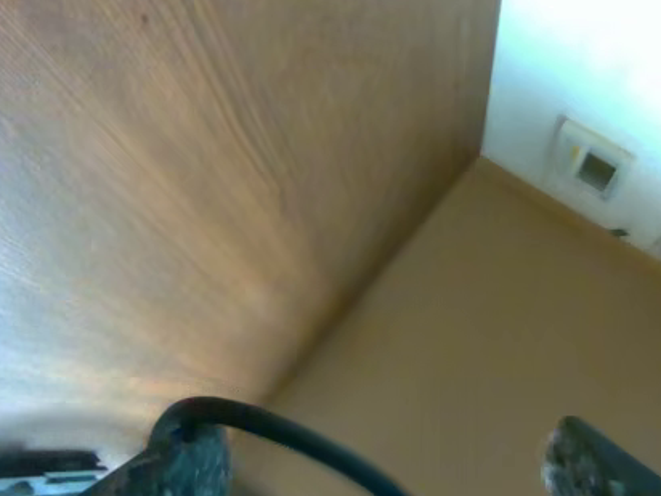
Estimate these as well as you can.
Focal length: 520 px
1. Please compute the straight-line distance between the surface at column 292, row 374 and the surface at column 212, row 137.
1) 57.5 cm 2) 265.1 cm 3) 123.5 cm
1
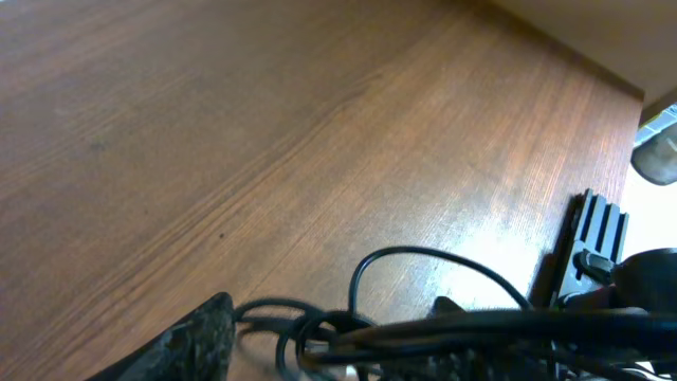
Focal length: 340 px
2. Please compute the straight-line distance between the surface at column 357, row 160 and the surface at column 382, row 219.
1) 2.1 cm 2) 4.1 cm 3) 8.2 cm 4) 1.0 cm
3
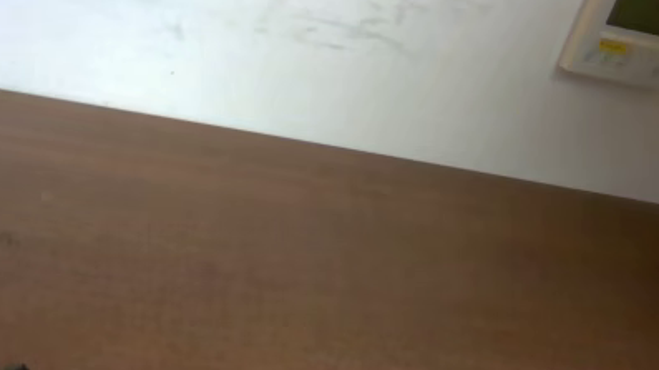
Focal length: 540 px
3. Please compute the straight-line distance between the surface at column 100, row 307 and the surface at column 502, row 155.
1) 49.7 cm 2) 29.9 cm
1
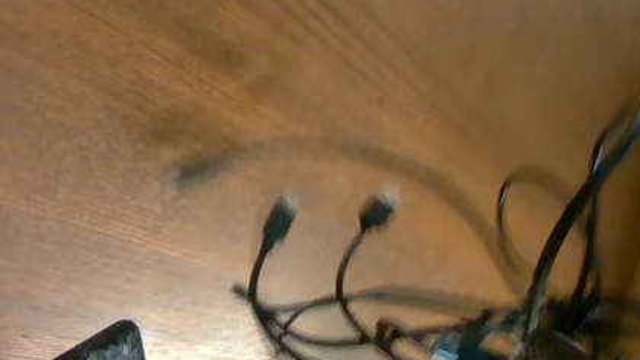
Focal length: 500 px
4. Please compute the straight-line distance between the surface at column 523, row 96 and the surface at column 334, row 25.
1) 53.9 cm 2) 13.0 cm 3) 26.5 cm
3
